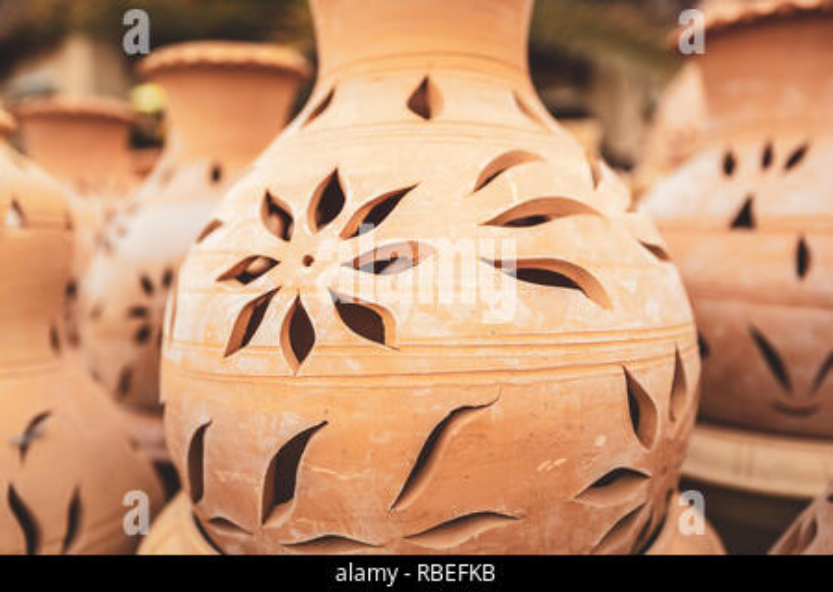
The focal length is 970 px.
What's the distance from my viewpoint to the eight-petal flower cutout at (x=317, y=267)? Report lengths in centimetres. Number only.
50.2

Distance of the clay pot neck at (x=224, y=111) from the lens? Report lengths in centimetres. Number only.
83.6

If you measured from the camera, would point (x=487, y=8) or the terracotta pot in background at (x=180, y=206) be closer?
point (x=487, y=8)

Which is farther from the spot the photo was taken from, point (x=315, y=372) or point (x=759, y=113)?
point (x=759, y=113)

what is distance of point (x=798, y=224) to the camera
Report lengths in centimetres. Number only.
69.0

